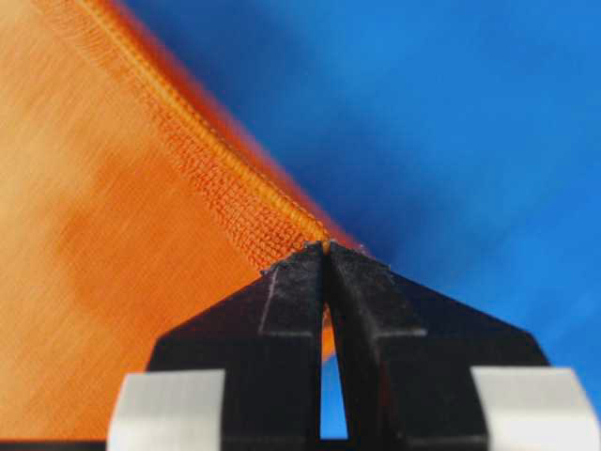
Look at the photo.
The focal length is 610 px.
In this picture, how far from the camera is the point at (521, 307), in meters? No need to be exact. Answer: 0.19m.
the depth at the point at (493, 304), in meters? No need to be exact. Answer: 0.19m.
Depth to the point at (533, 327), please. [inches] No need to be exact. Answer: 7in.
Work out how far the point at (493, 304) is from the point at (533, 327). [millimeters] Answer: 14mm.
